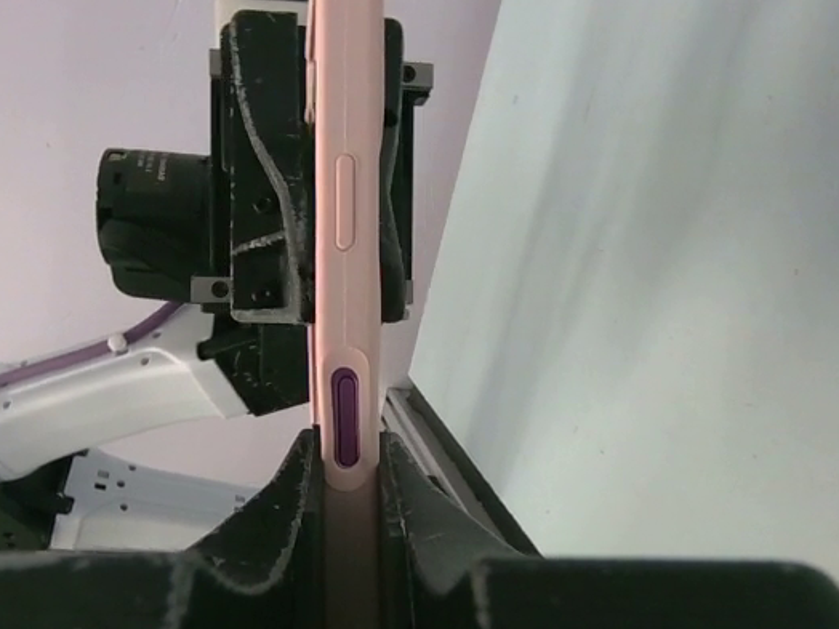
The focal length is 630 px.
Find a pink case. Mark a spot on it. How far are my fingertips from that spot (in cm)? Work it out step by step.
Where the fingertips would meet: pixel (355, 440), depth ≈ 14.9 cm
Pink case: pixel (345, 8), depth ≈ 11.8 cm
Forward = object depth - fingertip depth = 11.8 - 14.9 = -3.1 cm
Right of the fingertips ≈ -0.2 cm
Down from the fingertips ≈ -8.5 cm
Total distance = √(forward² + right² + down²) = √((-3.1)² + (-0.2)² + (-8.5)²) = 9.0 cm
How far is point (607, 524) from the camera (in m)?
0.387
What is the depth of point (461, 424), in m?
0.620
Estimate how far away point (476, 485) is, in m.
0.574
